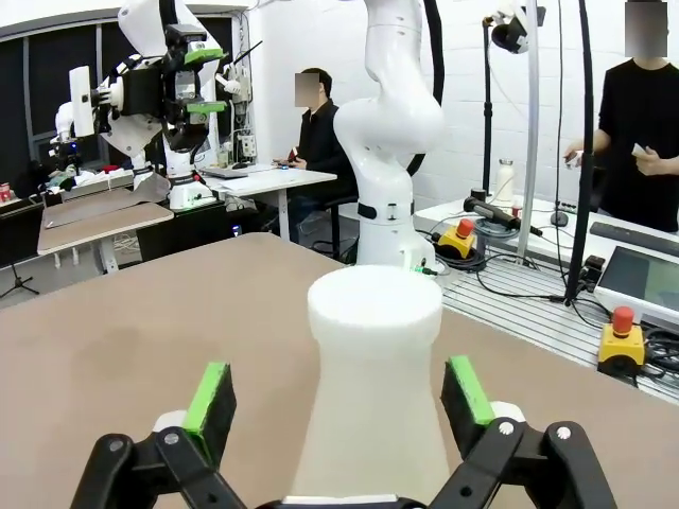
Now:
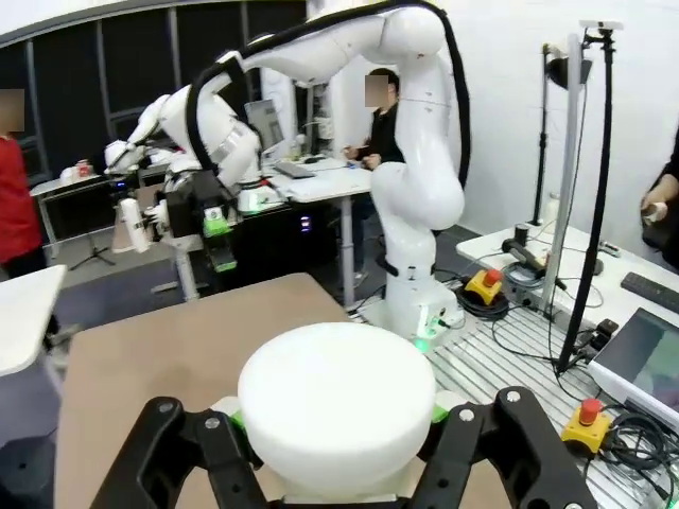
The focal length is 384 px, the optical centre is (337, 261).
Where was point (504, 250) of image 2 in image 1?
[466, 210]
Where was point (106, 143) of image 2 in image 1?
[29, 164]
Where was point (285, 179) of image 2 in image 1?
[217, 180]
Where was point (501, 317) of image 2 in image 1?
[481, 268]
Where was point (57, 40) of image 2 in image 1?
out of view
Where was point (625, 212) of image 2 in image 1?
[563, 191]
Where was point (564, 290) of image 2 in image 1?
[541, 236]
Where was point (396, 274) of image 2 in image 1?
[373, 215]
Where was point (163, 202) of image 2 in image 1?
[120, 78]
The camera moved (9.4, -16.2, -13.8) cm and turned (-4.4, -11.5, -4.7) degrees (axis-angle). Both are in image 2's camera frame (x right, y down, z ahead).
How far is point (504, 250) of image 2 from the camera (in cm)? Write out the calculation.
Match in image 1: (466, 210)
Lens distortion: too large to triangulate
Estimated depth: about 112.7 cm
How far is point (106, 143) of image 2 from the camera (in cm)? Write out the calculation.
Match in image 1: (29, 164)
Lens distortion: too large to triangulate
Estimated depth: about 371.9 cm
